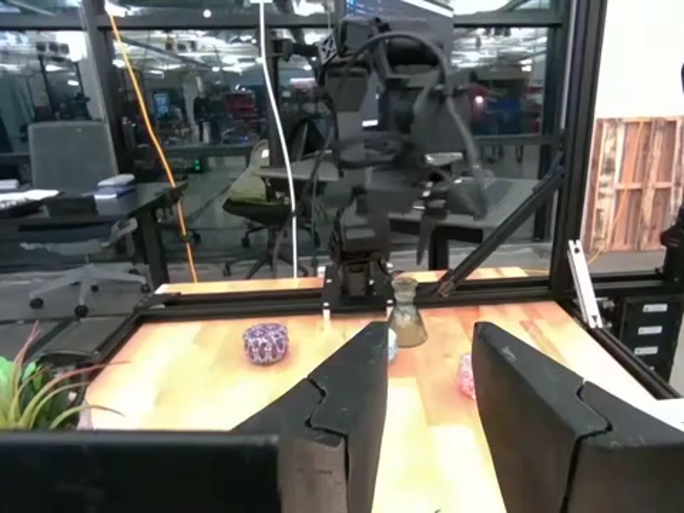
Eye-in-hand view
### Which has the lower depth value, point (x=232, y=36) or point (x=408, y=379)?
point (x=408, y=379)

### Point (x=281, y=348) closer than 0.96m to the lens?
yes

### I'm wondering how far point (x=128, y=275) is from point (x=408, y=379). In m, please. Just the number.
3.01

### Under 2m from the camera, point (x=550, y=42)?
no

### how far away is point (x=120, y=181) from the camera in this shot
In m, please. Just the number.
2.72

